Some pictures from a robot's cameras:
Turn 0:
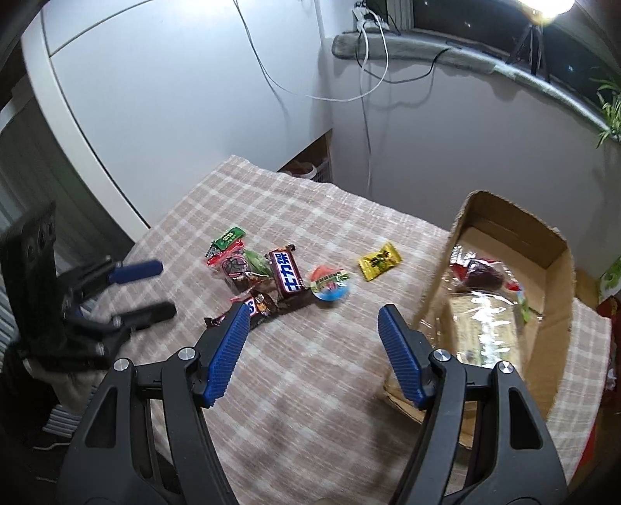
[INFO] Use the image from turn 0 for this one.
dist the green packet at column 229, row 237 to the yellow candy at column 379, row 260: 7.7 inches
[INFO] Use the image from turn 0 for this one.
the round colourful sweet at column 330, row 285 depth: 9.4 inches
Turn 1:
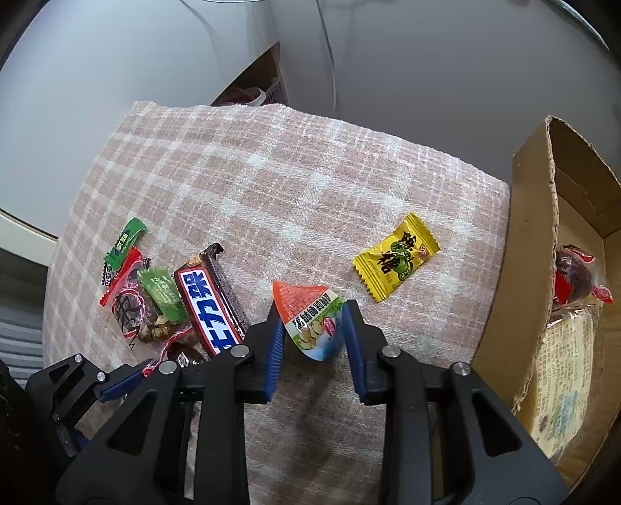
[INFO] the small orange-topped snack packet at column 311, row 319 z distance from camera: 4.3 inches
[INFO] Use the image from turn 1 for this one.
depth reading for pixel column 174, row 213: 6.1 inches
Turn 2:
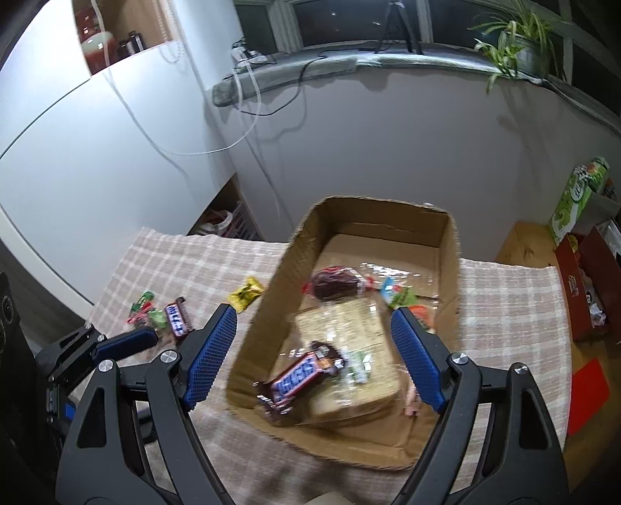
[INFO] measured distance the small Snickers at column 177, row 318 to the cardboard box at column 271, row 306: 5.9 inches
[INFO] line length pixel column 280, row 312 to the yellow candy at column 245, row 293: 2.9 inches
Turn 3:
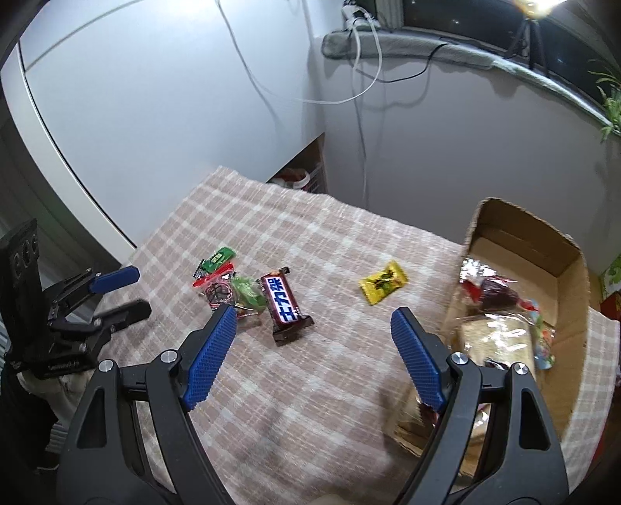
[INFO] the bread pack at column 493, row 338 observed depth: 5.7 inches
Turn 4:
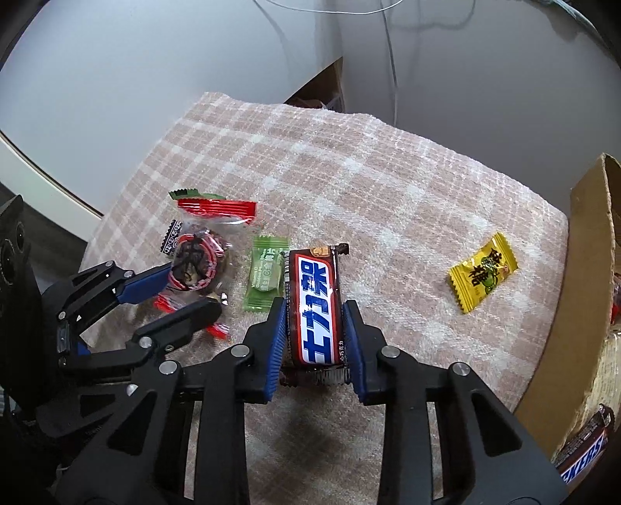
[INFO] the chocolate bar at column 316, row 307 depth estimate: 4.2 inches
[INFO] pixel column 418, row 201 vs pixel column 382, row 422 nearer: Pixel column 382, row 422
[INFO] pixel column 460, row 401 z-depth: 1.9 inches
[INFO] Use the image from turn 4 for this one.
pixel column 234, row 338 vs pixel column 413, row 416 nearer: Pixel column 413, row 416
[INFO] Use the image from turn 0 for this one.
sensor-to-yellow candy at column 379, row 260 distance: 10.2 inches
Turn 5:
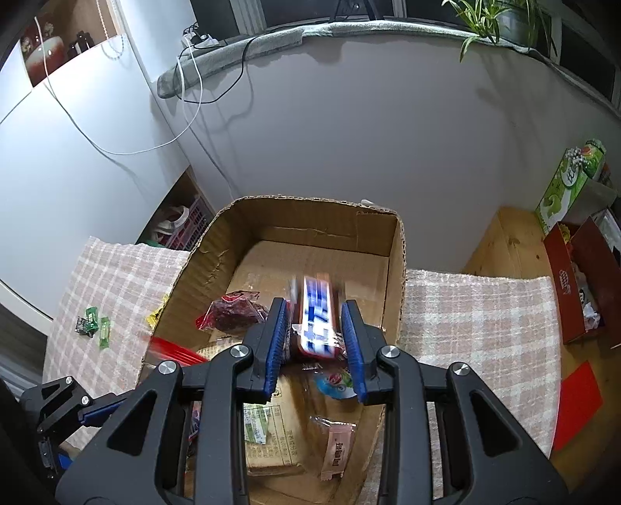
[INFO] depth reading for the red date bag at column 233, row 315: 6.8 inches
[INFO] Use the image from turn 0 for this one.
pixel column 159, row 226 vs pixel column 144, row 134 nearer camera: Pixel column 144, row 134
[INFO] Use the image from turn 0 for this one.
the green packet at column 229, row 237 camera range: 12.2 inches
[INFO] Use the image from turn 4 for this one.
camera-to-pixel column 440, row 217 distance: 5.3 inches
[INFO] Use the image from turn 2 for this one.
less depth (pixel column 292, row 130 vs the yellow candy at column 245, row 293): The yellow candy at column 245, row 293
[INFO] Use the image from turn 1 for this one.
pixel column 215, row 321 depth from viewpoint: 4.4 inches
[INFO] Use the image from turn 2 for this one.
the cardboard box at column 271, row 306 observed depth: 8.8 inches
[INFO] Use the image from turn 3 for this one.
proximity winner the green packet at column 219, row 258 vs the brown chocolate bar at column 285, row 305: The brown chocolate bar
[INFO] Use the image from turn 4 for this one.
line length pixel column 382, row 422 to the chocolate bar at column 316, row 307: 3.0 inches
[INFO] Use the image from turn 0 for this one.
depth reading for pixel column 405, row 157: 25.0 inches
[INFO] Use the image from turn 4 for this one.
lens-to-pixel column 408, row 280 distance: 4.9 inches
